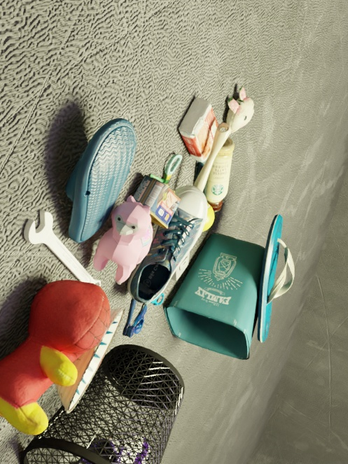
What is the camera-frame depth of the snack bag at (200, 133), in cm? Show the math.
Opposite edges: (211, 104), (187, 152)
True size across the view ≈ 9.9 cm
Apparent size = sqrt((211 - 187)^2 + (152 - 104)^2) = 54 px
Focal length ≈ 640 px
Distance from the camera = focal length * true size / apparent size = 640 * 9.9 / 54 = 117.3 cm
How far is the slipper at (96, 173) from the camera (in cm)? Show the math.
Opposite edges: (129, 121), (69, 237)
True size across the view ≈ 17.9 cm
Apparent size = sqrt((129 - 69)^2 + (237 - 121)^2) = 131 px
Distance from the camera = focal length * true size / apparent size = 640 * 17.9 / 131 = 87.5 cm
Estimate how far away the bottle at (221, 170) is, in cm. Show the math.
Opposite edges: (232, 141), (211, 205)
True size across the view ≈ 14.0 cm
Apparent size = sqrt((232 - 211)^2 + (205 - 141)^2) = 67 px
Distance from the camera = focal length * true size / apparent size = 640 * 14.0 / 67 = 133.7 cm
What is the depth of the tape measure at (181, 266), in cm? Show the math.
Opposite edges: (190, 254), (173, 278)
True size across the view ≈ 6.3 cm
Apparent size = sqrt((190 - 173)^2 + (278 - 254)^2) = 29 px
Distance from the camera = focal length * true size / apparent size = 640 * 6.3 / 29 = 139.0 cm
